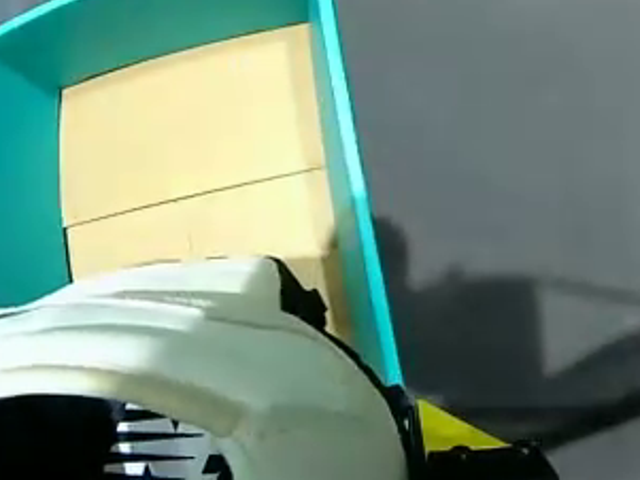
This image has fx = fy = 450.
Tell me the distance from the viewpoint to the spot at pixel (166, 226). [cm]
39.1 centimetres.
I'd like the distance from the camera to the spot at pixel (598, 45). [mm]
387 millimetres.
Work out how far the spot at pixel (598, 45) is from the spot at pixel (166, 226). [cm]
47.8 centimetres.
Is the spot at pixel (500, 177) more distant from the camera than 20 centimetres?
Yep.
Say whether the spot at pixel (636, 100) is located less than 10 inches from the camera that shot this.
Nope.
